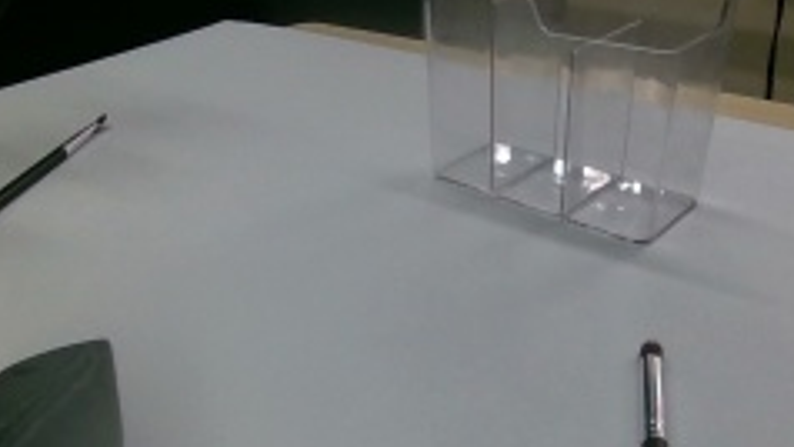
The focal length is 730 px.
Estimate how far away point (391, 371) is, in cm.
26.1
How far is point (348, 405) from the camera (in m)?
0.248
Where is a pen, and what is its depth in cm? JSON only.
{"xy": [45, 165], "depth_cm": 42.6}
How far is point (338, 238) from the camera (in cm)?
34.3
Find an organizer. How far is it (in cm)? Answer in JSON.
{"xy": [575, 51], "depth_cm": 29.4}
